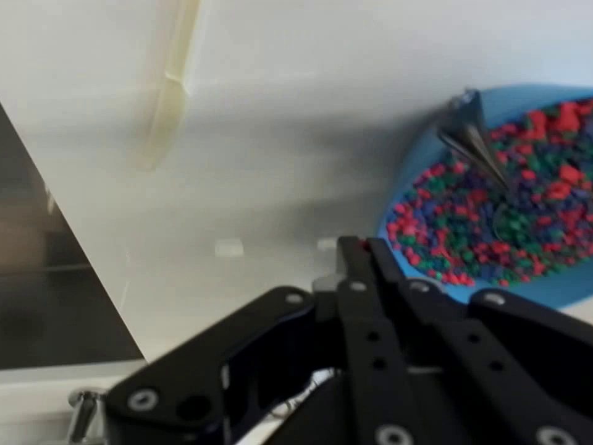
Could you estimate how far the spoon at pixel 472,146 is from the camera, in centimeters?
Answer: About 23.2cm from the camera.
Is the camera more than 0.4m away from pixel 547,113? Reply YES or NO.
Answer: NO
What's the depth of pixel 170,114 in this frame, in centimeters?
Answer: Roughly 25.9cm from the viewpoint.
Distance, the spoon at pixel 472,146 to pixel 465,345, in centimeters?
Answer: 16.0cm
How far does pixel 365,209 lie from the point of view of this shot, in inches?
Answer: Roughly 12.7in.
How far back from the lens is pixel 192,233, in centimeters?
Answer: 32.6cm, roughly.
